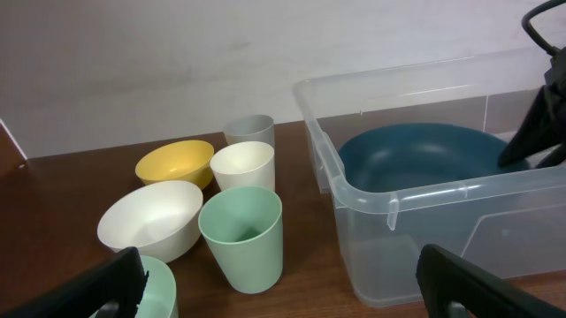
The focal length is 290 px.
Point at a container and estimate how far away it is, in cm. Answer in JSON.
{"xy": [492, 216], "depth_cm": 19.0}
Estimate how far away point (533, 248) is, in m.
0.218
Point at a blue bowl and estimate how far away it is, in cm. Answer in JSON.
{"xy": [405, 155], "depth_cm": 40.8}
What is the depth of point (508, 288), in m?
0.064
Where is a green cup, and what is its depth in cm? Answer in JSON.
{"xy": [240, 222], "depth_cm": 29.7}
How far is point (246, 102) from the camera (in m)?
0.591
